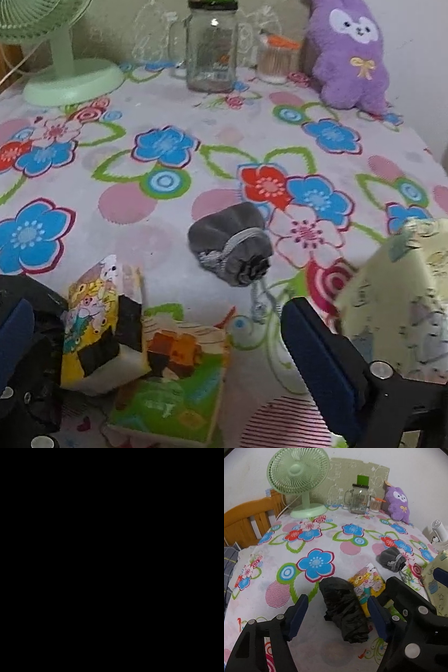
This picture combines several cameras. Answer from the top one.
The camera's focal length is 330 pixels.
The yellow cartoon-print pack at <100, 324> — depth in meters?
approximately 0.159 m
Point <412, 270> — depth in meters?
approximately 0.140 m
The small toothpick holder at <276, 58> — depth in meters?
approximately 0.483 m
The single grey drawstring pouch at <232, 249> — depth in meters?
approximately 0.215 m
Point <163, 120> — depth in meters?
approximately 0.394 m
